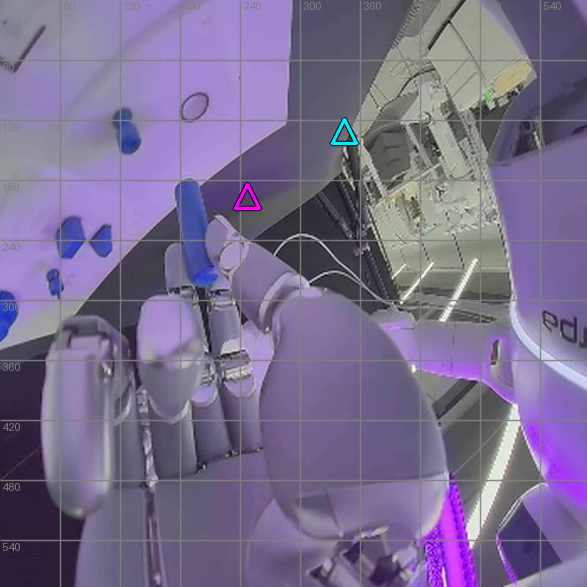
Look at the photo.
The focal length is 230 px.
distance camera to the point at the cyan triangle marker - 37.2 centimetres
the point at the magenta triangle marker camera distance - 36.9 centimetres
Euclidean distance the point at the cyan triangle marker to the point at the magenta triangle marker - 19.7 centimetres
